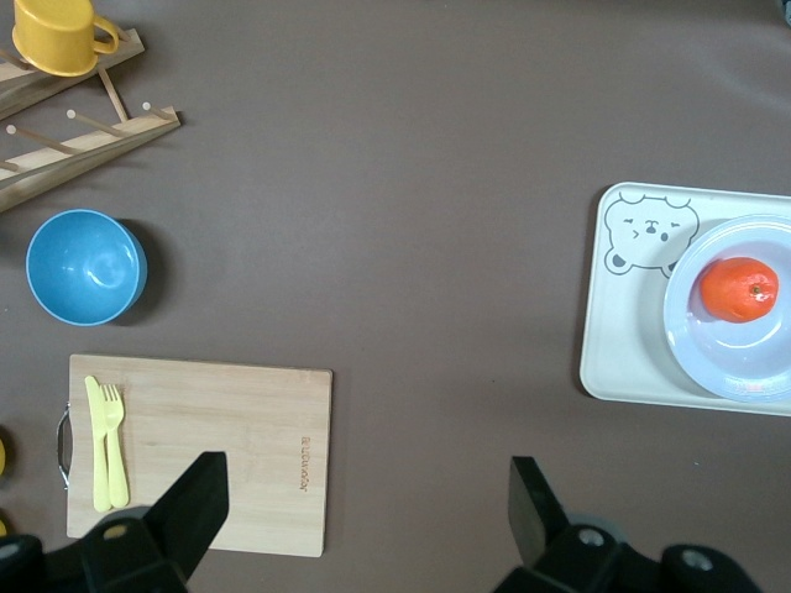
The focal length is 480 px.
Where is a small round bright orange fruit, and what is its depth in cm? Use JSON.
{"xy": [739, 287], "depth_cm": 53.0}
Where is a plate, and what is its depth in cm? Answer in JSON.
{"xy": [739, 361], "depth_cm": 58.7}
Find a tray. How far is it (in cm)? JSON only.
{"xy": [627, 365], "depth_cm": 59.0}
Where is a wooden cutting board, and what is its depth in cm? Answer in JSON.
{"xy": [262, 414], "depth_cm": 59.2}
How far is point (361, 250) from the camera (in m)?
0.59
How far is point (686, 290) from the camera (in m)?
0.58
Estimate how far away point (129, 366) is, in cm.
59.4
